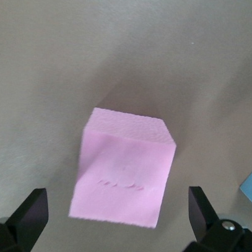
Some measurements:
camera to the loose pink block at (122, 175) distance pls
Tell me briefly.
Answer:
In camera coordinates, the loose pink block at (122, 175) has a depth of 15.6 centimeters.
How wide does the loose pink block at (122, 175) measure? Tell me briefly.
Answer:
The loose pink block at (122, 175) is approximately 5.9 centimeters in width.
